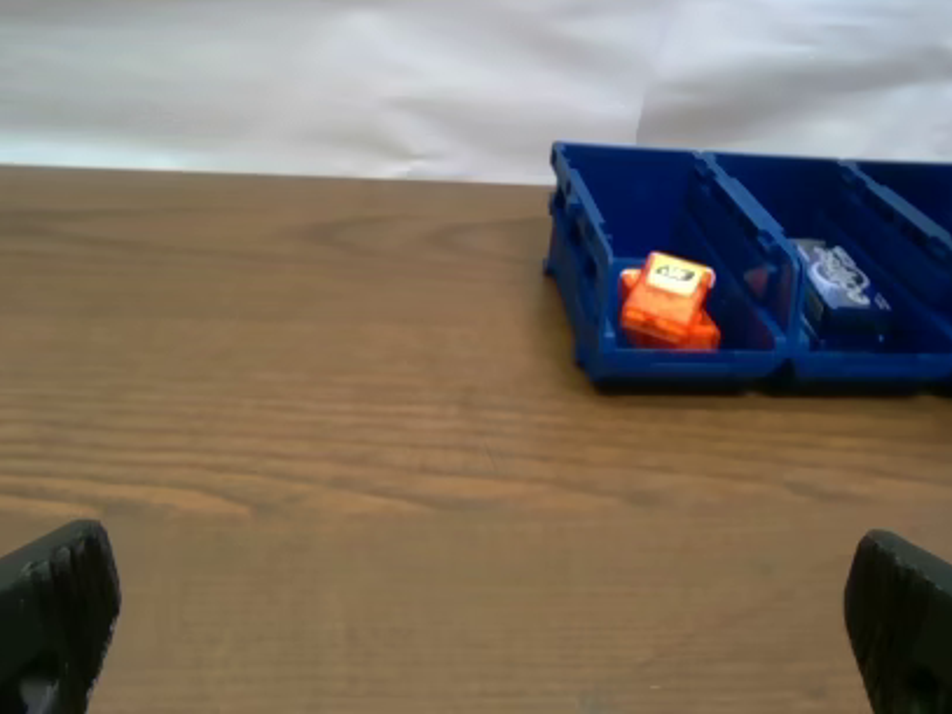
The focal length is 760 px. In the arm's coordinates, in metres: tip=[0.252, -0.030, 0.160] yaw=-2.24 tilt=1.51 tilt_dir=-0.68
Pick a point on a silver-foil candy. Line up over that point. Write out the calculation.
Silver-foil candy: at (833, 279)
Going straight down, the gripper lands: below the picture
Offset right in the picture ~ 0.202 m
Offset up in the picture ~ 0.324 m
Picture right, in the arm's axes = (cos(yaw), sin(yaw)) = (cos(-2.24), sin(-2.24)) = (-0.620, -0.784)
Picture up, in the arm's axes = (-sin(yaw), cos(yaw)) = (0.784, -0.620)
Move = offset right * picture right + offset up * picture up = 0.202 * (-0.620, -0.784) + 0.324 * (0.784, -0.620) = (0.129, -0.359) m
New position = tip + move = (0.252, -0.030) + (0.129, -0.359) = (0.381, -0.389) m
Distance to move = sqrt(0.129**2 + (-0.359)**2) = 0.381 m
Lined up before moving (within 0.02 m)? 0.381 >= 0.02, so no
